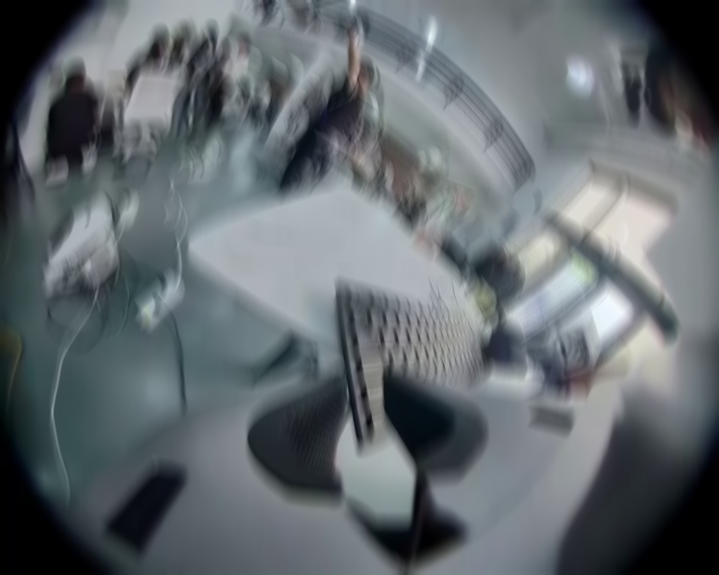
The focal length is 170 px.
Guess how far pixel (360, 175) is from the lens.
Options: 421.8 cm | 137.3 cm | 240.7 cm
137.3 cm
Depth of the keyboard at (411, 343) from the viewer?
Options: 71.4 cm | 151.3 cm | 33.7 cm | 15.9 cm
15.9 cm
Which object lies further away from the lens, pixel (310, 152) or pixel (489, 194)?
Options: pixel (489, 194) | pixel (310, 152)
pixel (489, 194)
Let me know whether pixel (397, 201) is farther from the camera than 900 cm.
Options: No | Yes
No
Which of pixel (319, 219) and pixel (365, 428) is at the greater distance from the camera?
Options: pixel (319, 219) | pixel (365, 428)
pixel (319, 219)
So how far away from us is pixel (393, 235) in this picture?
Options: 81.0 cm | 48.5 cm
48.5 cm
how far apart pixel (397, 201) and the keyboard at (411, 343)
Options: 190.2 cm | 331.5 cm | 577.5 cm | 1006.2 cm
577.5 cm
